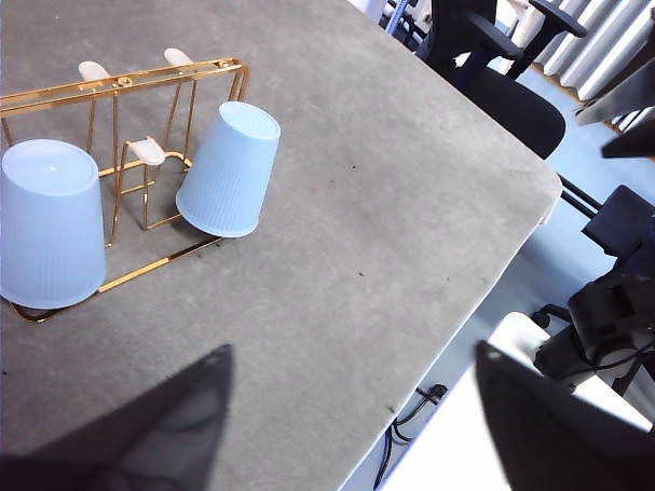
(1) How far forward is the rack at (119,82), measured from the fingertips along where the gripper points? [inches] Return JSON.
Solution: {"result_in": 10.6}
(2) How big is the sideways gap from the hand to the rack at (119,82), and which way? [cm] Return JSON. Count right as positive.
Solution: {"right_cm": -17.2}
